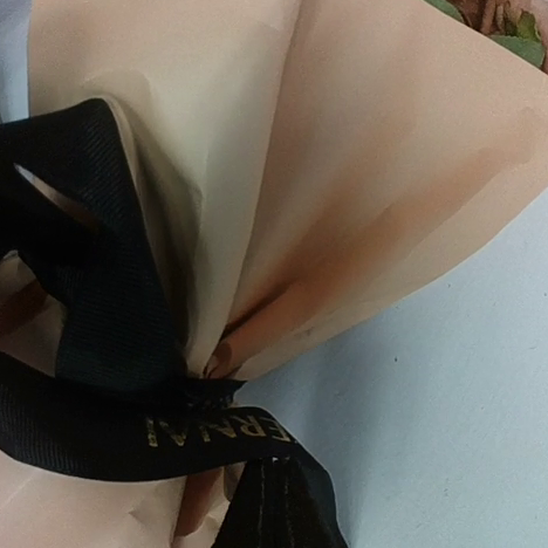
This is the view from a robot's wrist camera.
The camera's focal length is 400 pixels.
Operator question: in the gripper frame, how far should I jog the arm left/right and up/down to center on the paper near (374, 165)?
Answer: 30 millimeters to the right / 64 millimeters up.
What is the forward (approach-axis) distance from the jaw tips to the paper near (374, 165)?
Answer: Roughly 60 millimeters.
